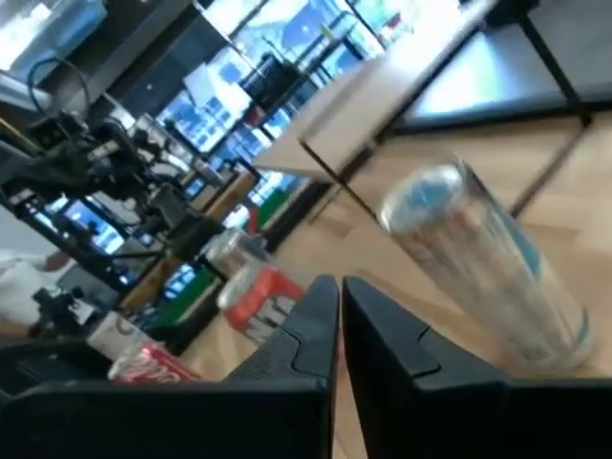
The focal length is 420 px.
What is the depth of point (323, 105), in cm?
57.1
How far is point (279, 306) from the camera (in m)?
0.347
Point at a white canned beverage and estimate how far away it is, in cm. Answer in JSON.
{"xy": [444, 218], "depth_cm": 18.8}
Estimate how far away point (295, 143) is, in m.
0.525
